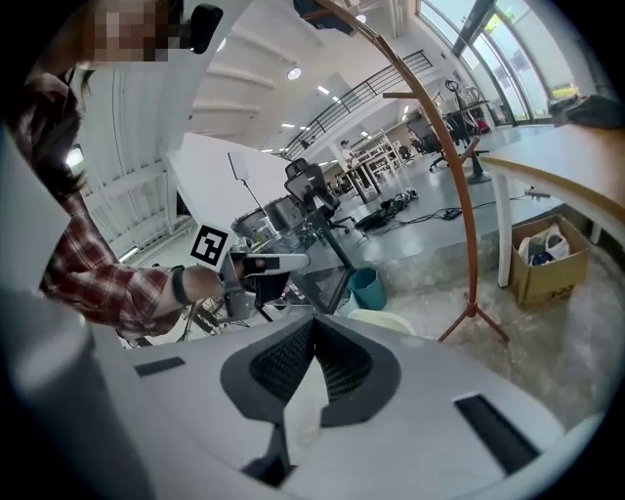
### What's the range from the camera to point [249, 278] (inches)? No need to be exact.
Approximately 9 inches

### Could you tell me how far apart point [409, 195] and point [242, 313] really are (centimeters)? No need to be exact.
Approximately 212 centimeters

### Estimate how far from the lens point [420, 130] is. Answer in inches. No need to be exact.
Approximately 79 inches

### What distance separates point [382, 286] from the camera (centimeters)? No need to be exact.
Approximately 105 centimeters

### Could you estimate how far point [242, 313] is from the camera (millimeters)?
Approximately 223 millimeters

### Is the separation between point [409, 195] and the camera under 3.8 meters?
Yes

